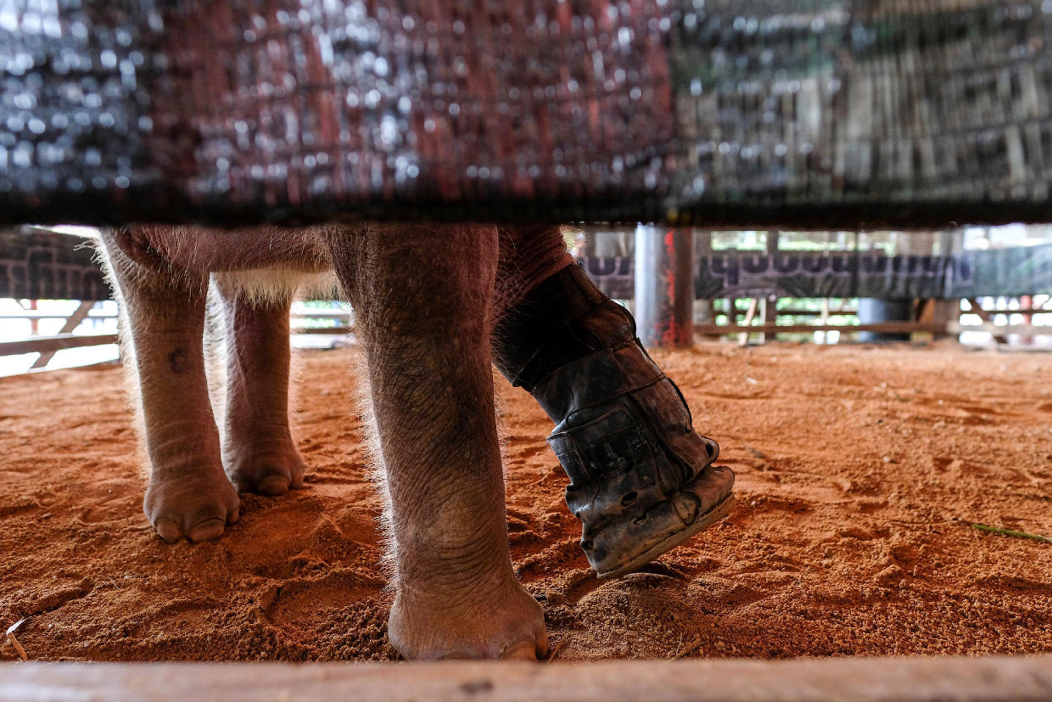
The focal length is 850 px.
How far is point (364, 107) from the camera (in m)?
0.435
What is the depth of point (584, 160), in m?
0.439
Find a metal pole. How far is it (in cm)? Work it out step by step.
Location: (665, 286)
Edges: (662, 228), (667, 347)
Span in the image = √((667 − 662)² + (347 − 228)²) = 119 px
True span ≈ 50.8 cm
Distance from the camera = focal length × true span ÷ span in the image = 850 × 50.8 ÷ 119 = 362.9 cm
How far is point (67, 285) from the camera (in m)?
3.632
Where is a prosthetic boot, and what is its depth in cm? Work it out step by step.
Location: (612, 425)
Edges: (540, 284), (675, 545)
Span in the image = √((675 − 540)² + (545 − 284)²) = 294 px
True span ≈ 32.5 cm
Distance from the camera = focal length × true span ÷ span in the image = 850 × 32.5 ÷ 294 = 94.0 cm
